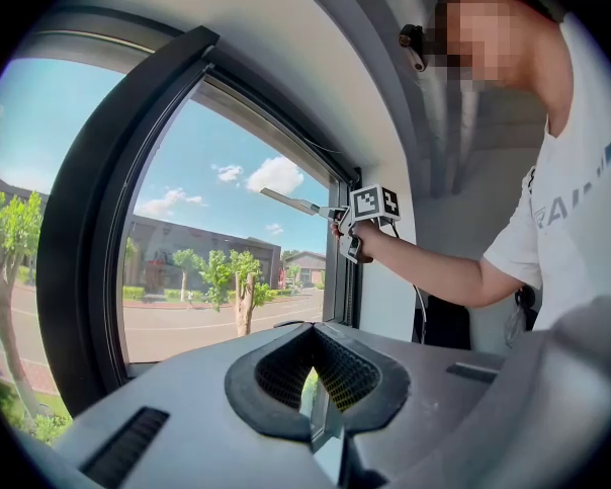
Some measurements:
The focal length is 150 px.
Out of the spot at pixel (251, 135) and the spot at pixel (427, 138), which is closer in? Use a full sentence. Of the spot at pixel (251, 135) and the spot at pixel (427, 138), the shallower in depth is the spot at pixel (251, 135).
Let me know the depth of the spot at pixel (267, 251). Use a full sentence. In this image, the depth of the spot at pixel (267, 251) is roughly 493 mm.
What's the as-the-crow-flies distance from the spot at pixel (427, 138) to the spot at pixel (251, 135)? Use a full sentence. The spot at pixel (427, 138) and the spot at pixel (251, 135) sit about 1060 mm from each other.
distance from camera to the spot at pixel (262, 207)? Use a full sentence. The range from the camera to the spot at pixel (262, 207) is 475 mm.
Where along the depth axis is the spot at pixel (269, 115), counting from the camera? Use a full sentence. The z-distance from the camera to the spot at pixel (269, 115) is 405 mm.
How much is the distance from the spot at pixel (262, 207) to the spot at pixel (370, 183)? Use a full sentence. In the real scene, the spot at pixel (262, 207) and the spot at pixel (370, 183) are separated by 634 mm, point to point.
What is the distance between the camera and the spot at pixel (370, 183)? Use a full sentence. Seen from the camera, the spot at pixel (370, 183) lies at a depth of 790 mm.
camera to the spot at pixel (338, 183) distance pls
Use a full sentence. Seen from the camera, the spot at pixel (338, 183) lies at a depth of 842 mm.
